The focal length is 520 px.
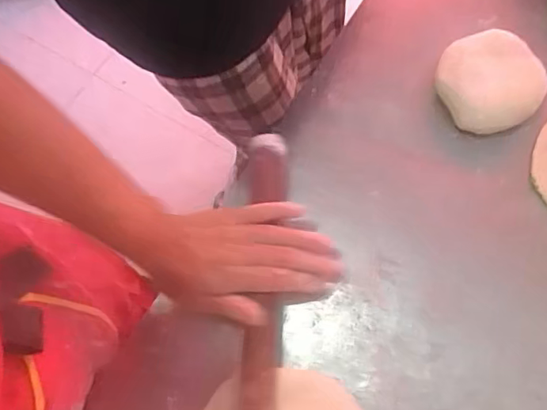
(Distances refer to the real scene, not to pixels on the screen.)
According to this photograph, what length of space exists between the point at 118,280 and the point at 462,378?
384 millimetres

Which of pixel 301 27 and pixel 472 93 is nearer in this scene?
pixel 472 93

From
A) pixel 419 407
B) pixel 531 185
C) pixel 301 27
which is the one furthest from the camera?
pixel 301 27

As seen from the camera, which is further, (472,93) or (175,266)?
(472,93)

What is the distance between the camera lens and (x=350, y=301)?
0.472 meters

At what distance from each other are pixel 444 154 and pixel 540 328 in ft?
0.624

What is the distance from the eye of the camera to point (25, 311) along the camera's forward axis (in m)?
0.399

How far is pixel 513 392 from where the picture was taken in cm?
41.7

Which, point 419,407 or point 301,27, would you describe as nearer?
point 419,407

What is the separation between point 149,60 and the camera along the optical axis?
0.790 metres

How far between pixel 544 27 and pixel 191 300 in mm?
449

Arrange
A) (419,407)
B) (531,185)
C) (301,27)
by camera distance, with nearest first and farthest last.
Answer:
(419,407) → (531,185) → (301,27)

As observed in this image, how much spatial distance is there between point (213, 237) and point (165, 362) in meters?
0.122

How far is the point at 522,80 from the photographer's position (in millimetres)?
494

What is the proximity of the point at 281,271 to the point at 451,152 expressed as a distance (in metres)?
0.211

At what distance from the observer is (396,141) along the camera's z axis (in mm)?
534

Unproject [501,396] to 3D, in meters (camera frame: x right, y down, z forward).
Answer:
(0.198, 0.166, 0.418)

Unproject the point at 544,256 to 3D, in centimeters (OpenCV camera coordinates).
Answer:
(25.1, 4.7, 45.4)

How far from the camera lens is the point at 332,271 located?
46.6 centimetres

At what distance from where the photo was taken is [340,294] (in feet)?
1.555

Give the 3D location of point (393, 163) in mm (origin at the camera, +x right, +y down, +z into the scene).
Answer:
(122, -41, 525)

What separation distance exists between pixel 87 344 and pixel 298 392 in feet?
0.625

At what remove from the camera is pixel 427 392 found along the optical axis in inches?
16.85
